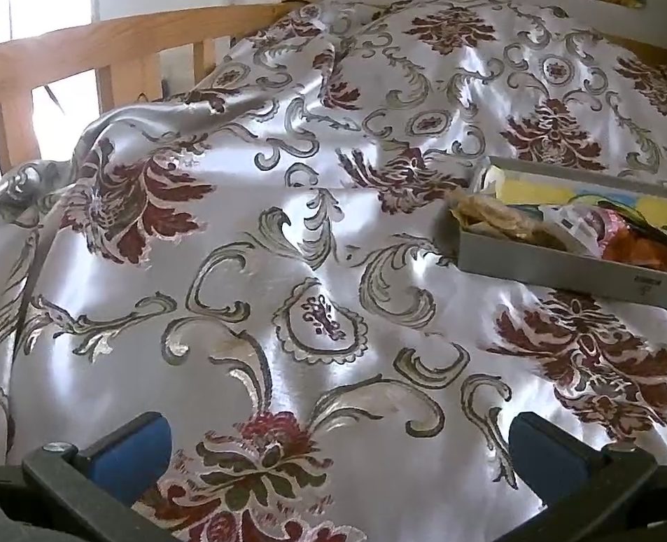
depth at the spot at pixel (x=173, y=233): 0.36 metres
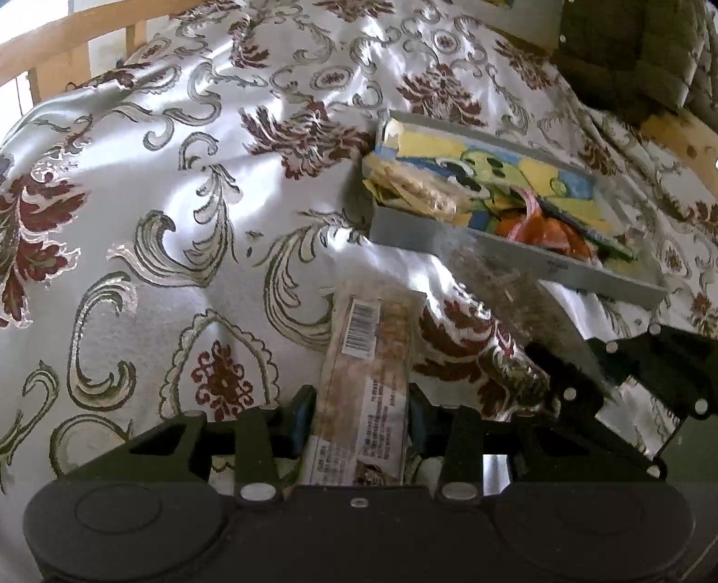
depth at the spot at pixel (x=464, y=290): 0.27 metres
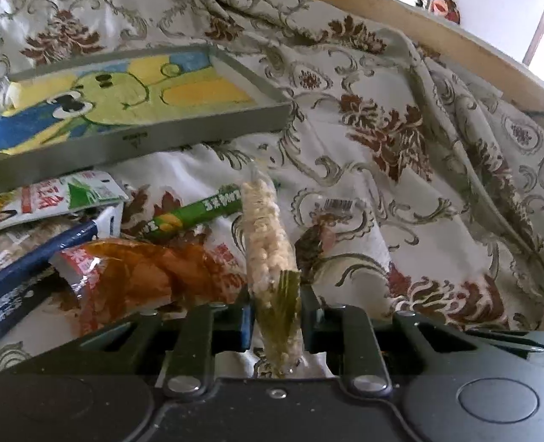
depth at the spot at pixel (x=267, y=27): 0.60 metres
